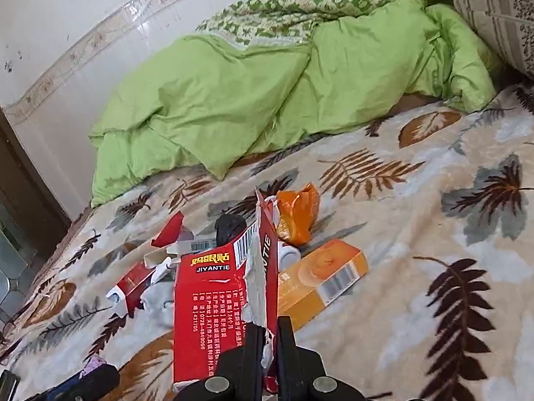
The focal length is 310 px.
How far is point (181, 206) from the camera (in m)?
0.57
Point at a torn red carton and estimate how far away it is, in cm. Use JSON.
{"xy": [217, 297], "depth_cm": 14.3}
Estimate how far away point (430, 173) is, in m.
0.33
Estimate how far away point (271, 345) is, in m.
0.11
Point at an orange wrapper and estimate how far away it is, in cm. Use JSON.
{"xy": [298, 213], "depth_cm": 33.2}
